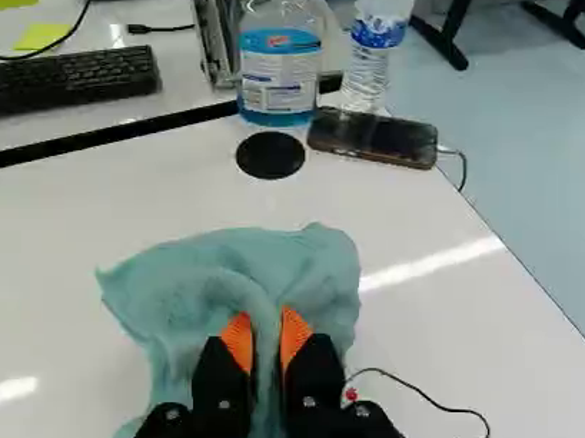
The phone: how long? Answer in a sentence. Based on the photo, the length of the phone is estimated at 6.4 inches.
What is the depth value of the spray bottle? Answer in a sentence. The estimated depth of the spray bottle from the camera is 16.0 inches.
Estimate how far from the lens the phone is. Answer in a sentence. The scene depth at the phone is 17.4 inches.
